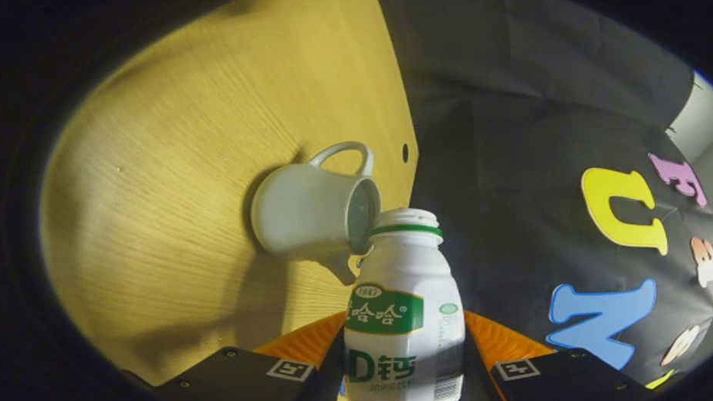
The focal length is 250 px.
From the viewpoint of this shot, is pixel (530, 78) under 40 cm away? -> no
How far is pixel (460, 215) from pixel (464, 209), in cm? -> The straight-line distance between pixel (460, 215) and pixel (464, 209) is 2.3 cm.
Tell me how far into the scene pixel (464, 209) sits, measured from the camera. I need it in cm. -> Pixel (464, 209) appears at a camera distance of 70.2 cm.
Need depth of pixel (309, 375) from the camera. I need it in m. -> From where the picture was taken, pixel (309, 375) is about 0.064 m away.
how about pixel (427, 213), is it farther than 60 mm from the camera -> yes
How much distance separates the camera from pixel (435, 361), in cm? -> The range from the camera to pixel (435, 361) is 8.1 cm.
